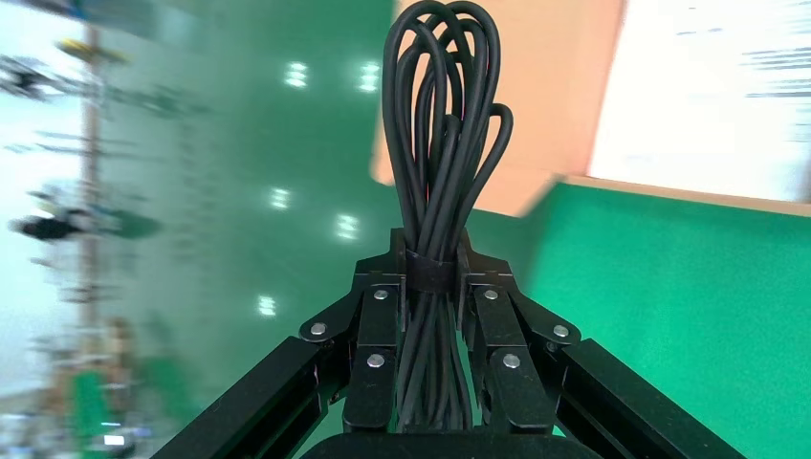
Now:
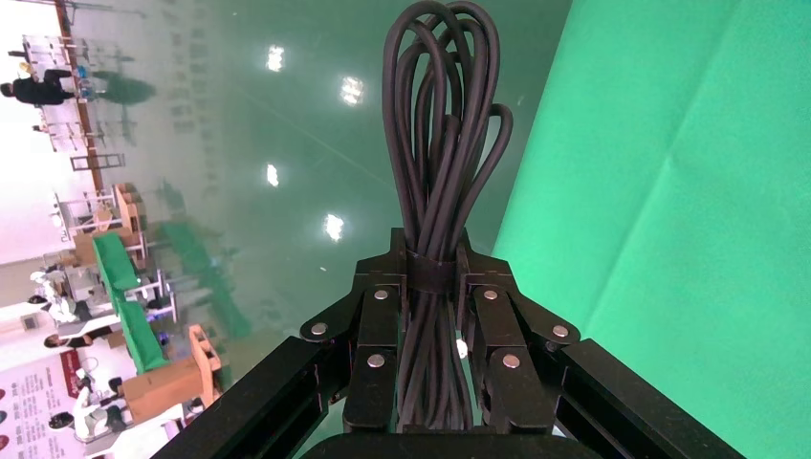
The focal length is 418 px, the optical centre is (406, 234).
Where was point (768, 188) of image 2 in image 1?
[719, 418]
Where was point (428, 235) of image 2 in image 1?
on the gripper
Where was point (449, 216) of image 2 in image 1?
on the gripper
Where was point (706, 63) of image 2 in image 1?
[647, 308]
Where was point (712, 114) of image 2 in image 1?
[661, 349]
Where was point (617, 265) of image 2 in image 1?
out of view
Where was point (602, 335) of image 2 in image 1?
out of view
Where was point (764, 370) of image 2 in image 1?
out of view
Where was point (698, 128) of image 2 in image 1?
[652, 359]
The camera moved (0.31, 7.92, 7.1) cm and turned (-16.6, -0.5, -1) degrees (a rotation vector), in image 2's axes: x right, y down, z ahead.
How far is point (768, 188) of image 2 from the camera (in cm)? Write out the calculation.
Same point in image 1: (719, 418)
Lens distortion: small
Without the rotation = (719, 418) rotated by (16.6, 0.5, 1) degrees = (697, 292)
Parallax in y = 292 - 188 = 104 px
Pixels from centre = 292 - 234 = 58 px
Depth = (focal length * move down - pixels from centre * move ahead) / parallax = (418 * 7.92 - 58 * 7.1) / 104 = (3310.56 - 411.8) / 104 = 2898.76 / 104 = 27.9 cm
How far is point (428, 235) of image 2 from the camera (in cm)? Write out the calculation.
Same point in image 1: it moves with the camera, so can't triangulate
Depth by eye ≈ 14.7 cm
